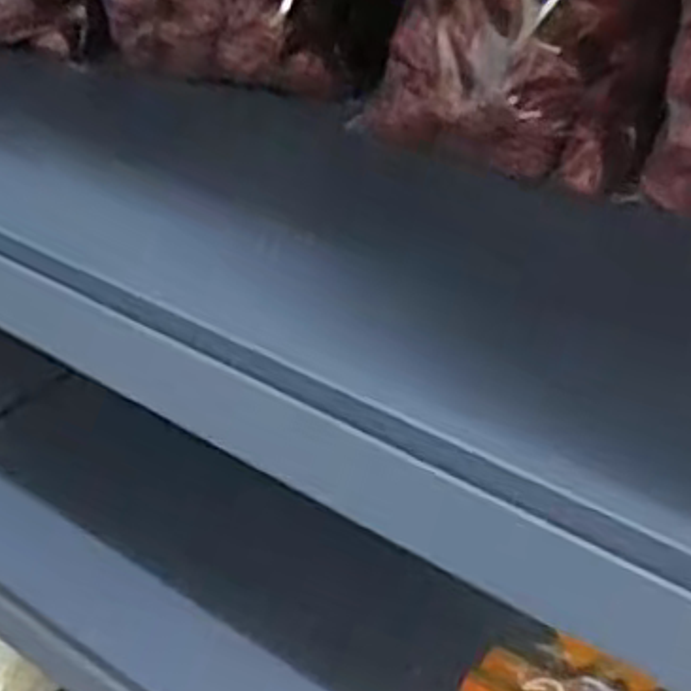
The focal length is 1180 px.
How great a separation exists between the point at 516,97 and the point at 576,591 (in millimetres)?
339

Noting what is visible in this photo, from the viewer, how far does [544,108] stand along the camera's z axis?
43.3cm

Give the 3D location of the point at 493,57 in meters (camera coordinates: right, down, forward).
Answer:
(0.055, -0.105, 0.435)

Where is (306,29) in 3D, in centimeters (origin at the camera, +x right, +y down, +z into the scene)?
(-1.6, -13.7, 52.5)

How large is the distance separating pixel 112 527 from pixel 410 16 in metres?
0.548

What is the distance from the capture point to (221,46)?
1.779 ft

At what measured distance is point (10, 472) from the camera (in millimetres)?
881

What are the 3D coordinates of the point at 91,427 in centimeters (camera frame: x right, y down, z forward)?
(-19.2, 6.3, 90.2)

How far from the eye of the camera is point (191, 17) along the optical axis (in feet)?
1.764

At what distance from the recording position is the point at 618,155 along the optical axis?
0.442m

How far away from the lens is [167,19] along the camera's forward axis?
0.545 metres

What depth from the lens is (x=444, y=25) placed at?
45.0 centimetres

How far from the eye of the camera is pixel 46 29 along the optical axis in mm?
605

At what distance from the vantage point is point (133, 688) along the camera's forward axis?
2.540ft
